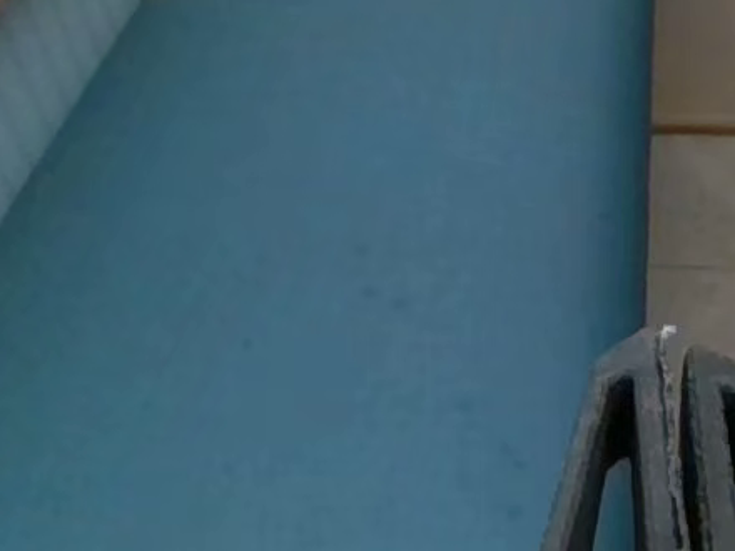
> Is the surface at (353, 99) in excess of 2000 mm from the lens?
nope
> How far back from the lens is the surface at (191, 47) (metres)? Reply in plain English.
The camera is separated from the surface at (191, 47) by 1.094 m.
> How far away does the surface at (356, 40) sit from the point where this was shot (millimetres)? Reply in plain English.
Looking through the camera, the surface at (356, 40) is about 1062 mm away.
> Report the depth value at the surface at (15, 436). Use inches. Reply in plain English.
From the viewpoint of this photo, the surface at (15, 436) is 29.1 in away.
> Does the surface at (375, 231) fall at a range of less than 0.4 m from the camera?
nope
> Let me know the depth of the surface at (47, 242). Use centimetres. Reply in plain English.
From the viewpoint of this photo, the surface at (47, 242) is 89.4 cm away.
